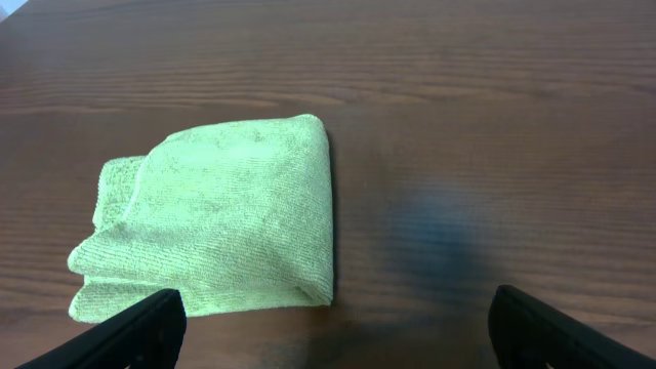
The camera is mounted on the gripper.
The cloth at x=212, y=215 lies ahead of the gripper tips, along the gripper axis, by 98 millimeters.
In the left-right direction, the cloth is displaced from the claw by 70 millimeters left.
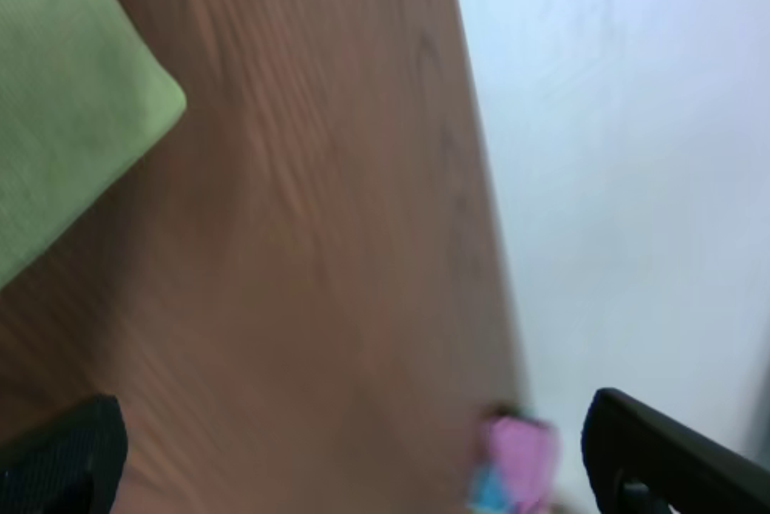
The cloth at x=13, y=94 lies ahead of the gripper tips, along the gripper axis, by 110 millimeters.
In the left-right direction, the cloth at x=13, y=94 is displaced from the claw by 118 millimeters left.
